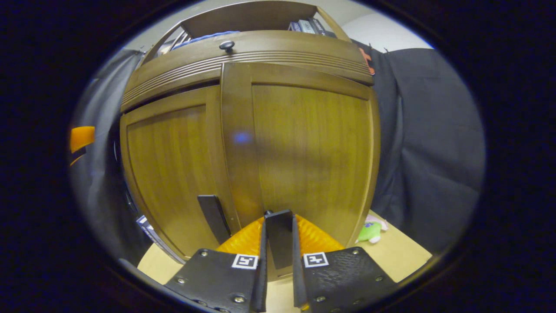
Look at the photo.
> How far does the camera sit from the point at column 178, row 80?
The point at column 178, row 80 sits about 14.0cm away.
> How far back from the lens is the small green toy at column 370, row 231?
The depth is 36.6cm.
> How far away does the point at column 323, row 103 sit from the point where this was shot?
Close to 17.5cm.
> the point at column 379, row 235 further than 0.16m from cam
yes
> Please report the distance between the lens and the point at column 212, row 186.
I'd estimate 20.1cm.
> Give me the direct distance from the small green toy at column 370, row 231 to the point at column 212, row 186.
It comes to 54.2cm.
